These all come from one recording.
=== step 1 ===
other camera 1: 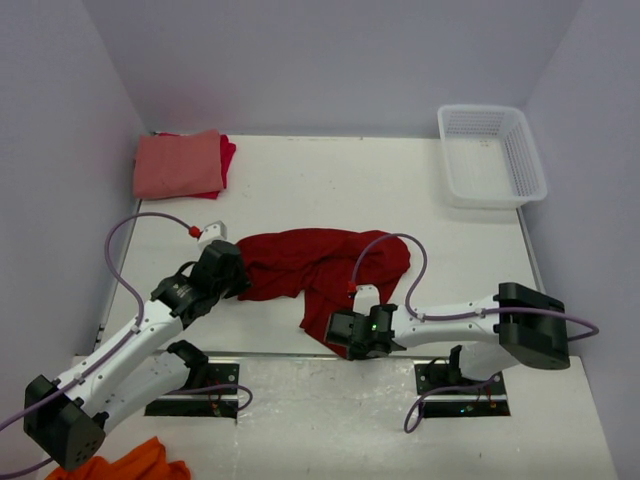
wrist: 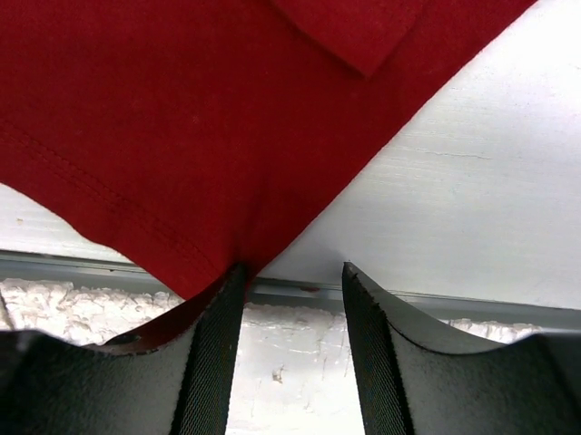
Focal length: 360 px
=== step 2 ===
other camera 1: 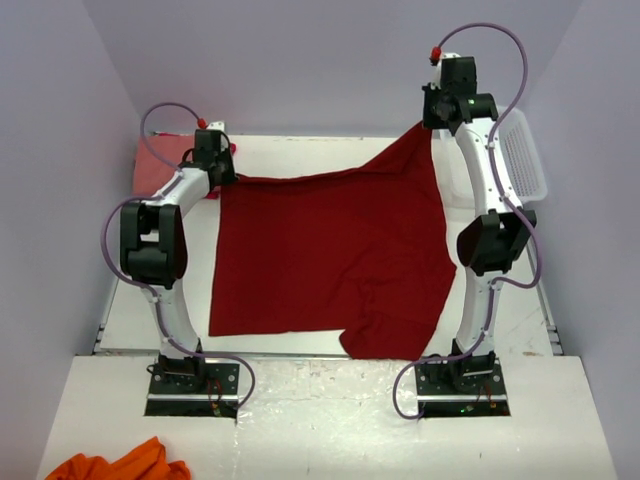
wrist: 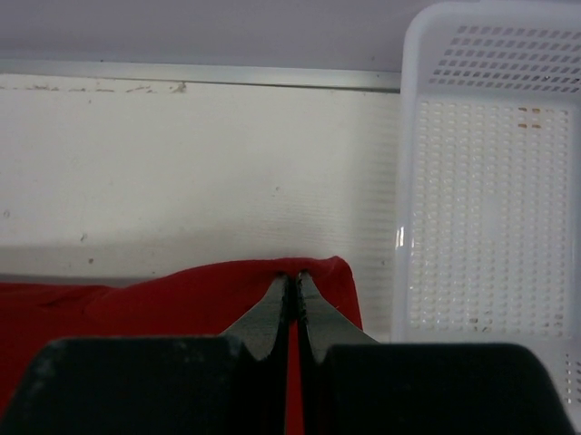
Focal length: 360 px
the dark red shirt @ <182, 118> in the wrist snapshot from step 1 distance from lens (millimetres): 119
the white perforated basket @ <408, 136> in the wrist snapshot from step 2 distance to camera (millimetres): 295
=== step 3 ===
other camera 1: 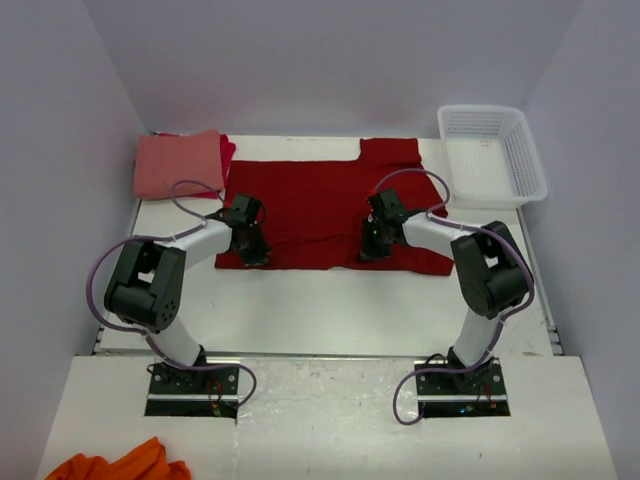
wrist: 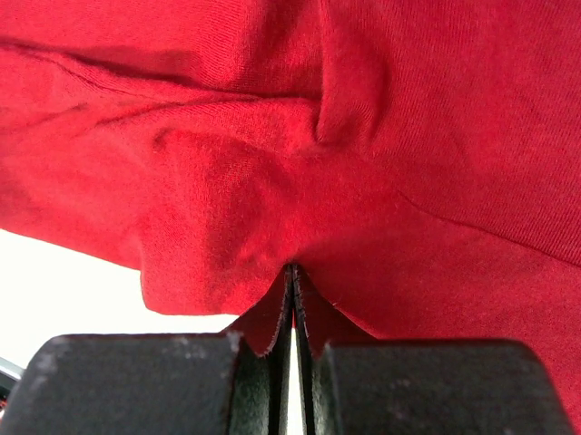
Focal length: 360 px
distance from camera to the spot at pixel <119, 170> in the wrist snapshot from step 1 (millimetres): 129
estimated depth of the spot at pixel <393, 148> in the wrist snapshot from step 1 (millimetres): 125
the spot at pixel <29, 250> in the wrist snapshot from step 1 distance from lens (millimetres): 147
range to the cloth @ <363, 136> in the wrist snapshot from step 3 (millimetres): 106
